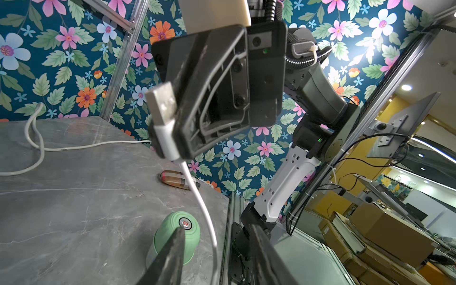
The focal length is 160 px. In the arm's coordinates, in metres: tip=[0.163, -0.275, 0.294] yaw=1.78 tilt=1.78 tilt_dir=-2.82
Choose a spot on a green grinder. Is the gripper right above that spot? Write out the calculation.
Green grinder: at (178, 219)
Where the gripper would land: below the picture
Gap right in the picture ≈ -0.011 m
Gap up in the picture ≈ 0.200 m
Picture right, in the arm's axes = (cos(yaw), sin(yaw)) = (cos(1.78), sin(1.78)) = (-0.208, 0.978)
Picture up, in the arm's axes = (-sin(yaw), cos(yaw)) = (-0.978, -0.208)
Move = gap right * picture right + gap up * picture up = -0.011 * (-0.208, 0.978) + 0.200 * (-0.978, -0.208) = (-0.193, -0.052) m
New position = tip + move = (0.163, -0.275) + (-0.193, -0.052) = (-0.030, -0.327) m
Length of the move = sqrt((-0.193)^2 + (-0.052)^2) = 0.200 m
Lined up (within 0.02 m)? 0.200 >= 0.02, so no
